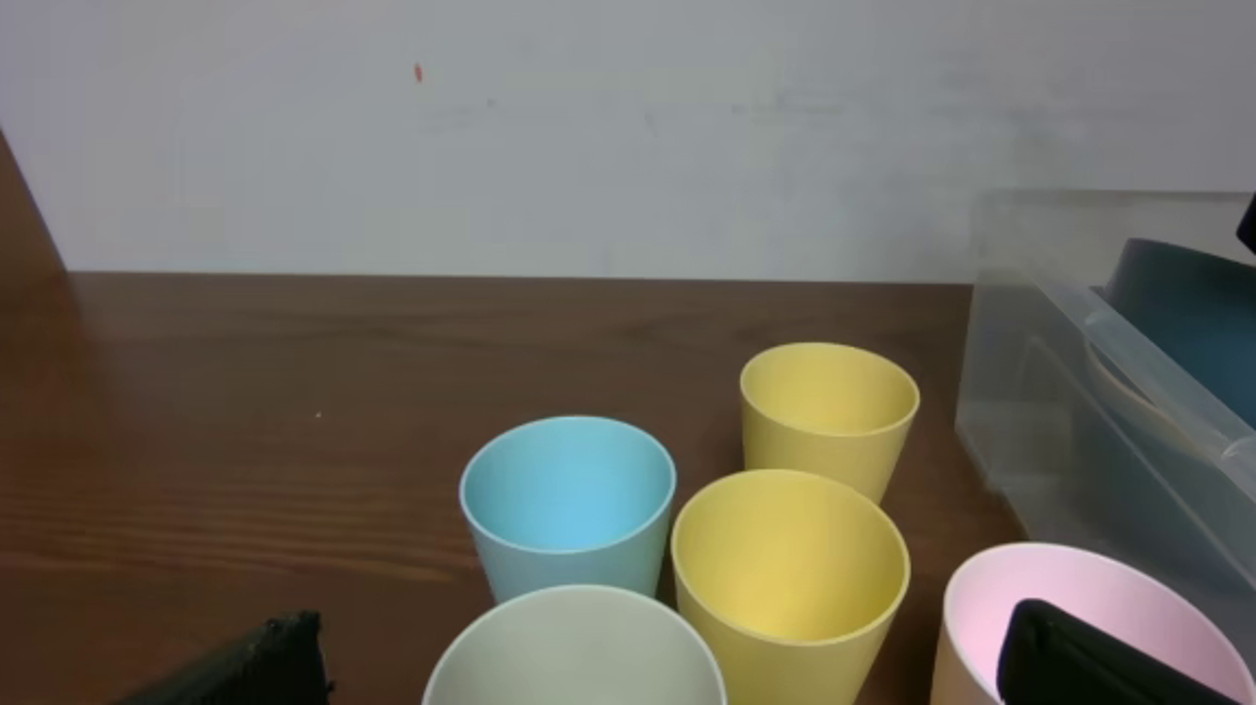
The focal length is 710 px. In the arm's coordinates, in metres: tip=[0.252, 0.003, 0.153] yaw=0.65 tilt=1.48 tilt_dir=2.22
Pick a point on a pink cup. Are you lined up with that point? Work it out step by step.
Pink cup: pixel (1077, 579)
Spot straight below the gripper: below the picture
Error right in the picture ≈ 0.139 m
Error up in the picture ≈ 0.097 m
Picture right, in the arm's axes = (cos(yaw), sin(yaw)) = (cos(0.65), sin(0.65)) = (0.796, 0.605)
Picture up, in the arm's axes = (-sin(yaw), cos(yaw)) = (-0.605, 0.796)
Move = error right × picture right + error up × picture up = 0.139 × (0.796, 0.605) + 0.097 × (-0.605, 0.796) = (0.052, 0.161) m
New position = tip + move = (0.252, 0.003) + (0.052, 0.161) = (0.304, 0.164) m
Distance to move = √(0.052² + 0.161²) = 0.169 m
Lined up (within 0.02 m)? 0.169 ≥ 0.02, so no
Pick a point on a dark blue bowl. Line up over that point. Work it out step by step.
Dark blue bowl: pixel (1239, 321)
Spot straight below the gripper: below the picture
Error right in the picture ≈ 0.316 m
Error up in the picture ≈ 0.274 m
Picture right, in the arm's axes = (cos(yaw), sin(yaw)) = (cos(0.65), sin(0.65)) = (0.796, 0.605)
Picture up, in the arm's axes = (-sin(yaw), cos(yaw)) = (-0.605, 0.796)
Move = error right × picture right + error up × picture up = 0.316 × (0.796, 0.605) + 0.274 × (-0.605, 0.796) = (0.086, 0.409) m
New position = tip + move = (0.252, 0.003) + (0.086, 0.409) = (0.338, 0.412) m
Distance to move = √(0.086² + 0.409²) = 0.418 m
Lined up before moving (within 0.02 m)? 0.418 ≥ 0.02, so no
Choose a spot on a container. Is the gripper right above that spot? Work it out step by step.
Container: pixel (1136, 476)
Spot straight below the gripper: below the picture
Error right in the picture ≈ 0.171 m
Error up in the picture ≈ 0.130 m
Picture right, in the arm's axes = (cos(yaw), sin(yaw)) = (cos(0.65), sin(0.65)) = (0.796, 0.605)
Picture up, in the arm's axes = (-sin(yaw), cos(yaw)) = (-0.605, 0.796)
Move = error right × picture right + error up × picture up = 0.171 × (0.796, 0.605) + 0.130 × (-0.605, 0.796) = (0.057, 0.207) m
New position = tip + move = (0.252, 0.003) + (0.057, 0.207) = (0.309, 0.210) m
Distance to move = √(0.057² + 0.207²) = 0.215 m
Lined up (within 0.02 m)? 0.215 ≥ 0.02, so no
